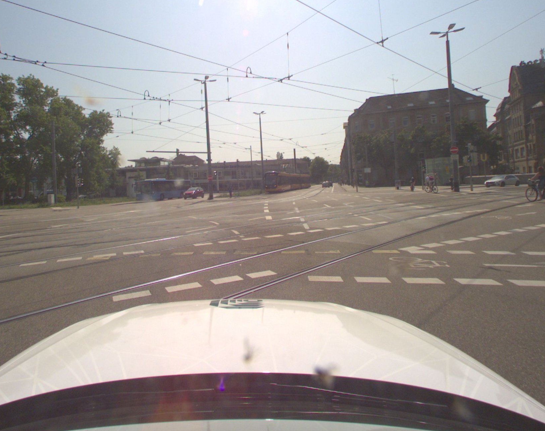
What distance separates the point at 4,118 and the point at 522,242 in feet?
172

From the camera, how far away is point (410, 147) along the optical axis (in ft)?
203

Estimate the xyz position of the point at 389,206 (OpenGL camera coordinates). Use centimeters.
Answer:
(590, 54, -1767)

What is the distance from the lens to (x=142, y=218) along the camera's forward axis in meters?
16.5

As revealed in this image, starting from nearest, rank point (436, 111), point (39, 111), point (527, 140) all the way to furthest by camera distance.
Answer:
point (39, 111), point (436, 111), point (527, 140)

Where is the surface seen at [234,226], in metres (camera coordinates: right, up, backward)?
(-1.43, -0.36, -11.42)

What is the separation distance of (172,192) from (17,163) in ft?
83.7

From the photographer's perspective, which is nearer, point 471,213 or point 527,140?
point 471,213

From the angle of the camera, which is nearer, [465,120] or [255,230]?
[255,230]

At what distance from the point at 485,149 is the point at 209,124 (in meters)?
48.9

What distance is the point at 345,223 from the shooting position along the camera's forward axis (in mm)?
11384

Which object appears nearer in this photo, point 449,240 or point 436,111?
point 449,240

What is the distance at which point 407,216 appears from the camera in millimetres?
12762

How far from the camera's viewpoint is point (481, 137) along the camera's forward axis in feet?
220

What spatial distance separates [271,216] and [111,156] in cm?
5332

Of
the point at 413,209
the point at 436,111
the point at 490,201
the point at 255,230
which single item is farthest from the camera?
the point at 436,111

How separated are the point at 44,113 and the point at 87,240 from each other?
4548 cm

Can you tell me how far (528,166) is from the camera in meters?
82.3

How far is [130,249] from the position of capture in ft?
25.2

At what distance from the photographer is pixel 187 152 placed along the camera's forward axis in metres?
36.3

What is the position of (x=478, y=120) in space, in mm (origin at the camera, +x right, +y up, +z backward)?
(34964, 16472, -59212)

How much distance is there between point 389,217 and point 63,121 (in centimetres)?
5111

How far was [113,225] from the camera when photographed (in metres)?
13.0
